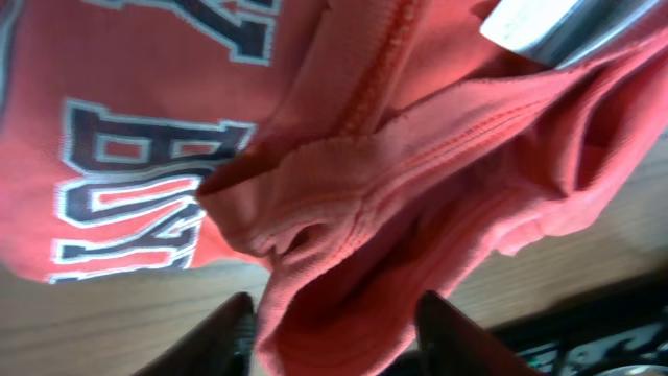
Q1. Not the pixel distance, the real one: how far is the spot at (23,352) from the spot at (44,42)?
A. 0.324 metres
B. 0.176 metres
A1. B.

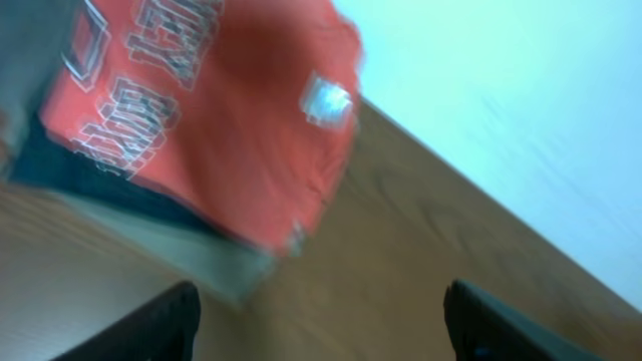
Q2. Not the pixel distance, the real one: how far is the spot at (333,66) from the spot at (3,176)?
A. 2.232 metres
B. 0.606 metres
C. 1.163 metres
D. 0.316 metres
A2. D.

